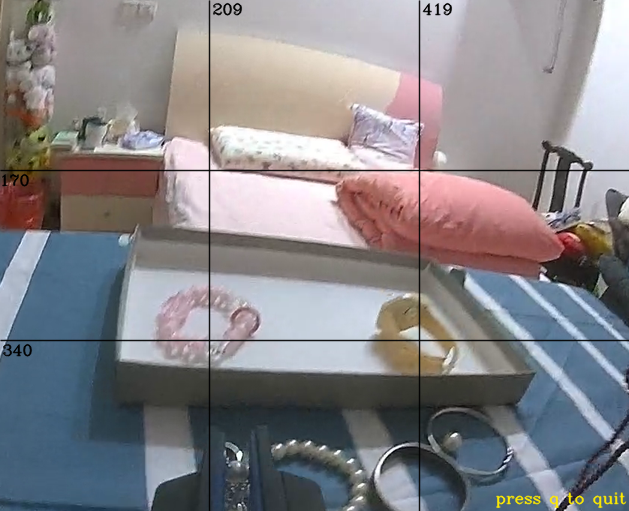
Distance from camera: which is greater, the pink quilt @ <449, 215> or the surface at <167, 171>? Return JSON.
{"answer": "surface at <167, 171>"}
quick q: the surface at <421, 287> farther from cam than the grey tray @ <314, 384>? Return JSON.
{"answer": true}
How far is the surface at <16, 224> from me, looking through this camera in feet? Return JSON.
{"answer_ft": 5.4}
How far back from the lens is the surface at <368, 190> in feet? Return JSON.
{"answer_ft": 5.1}
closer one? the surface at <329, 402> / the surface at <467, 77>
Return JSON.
{"answer": "surface at <329, 402>"}
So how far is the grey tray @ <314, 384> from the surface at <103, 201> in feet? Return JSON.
{"answer_ft": 6.1}
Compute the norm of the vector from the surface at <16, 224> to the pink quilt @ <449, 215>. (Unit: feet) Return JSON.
{"answer_ft": 5.4}
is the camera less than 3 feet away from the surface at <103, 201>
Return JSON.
{"answer": false}
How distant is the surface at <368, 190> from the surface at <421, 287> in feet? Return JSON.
{"answer_ft": 3.5}
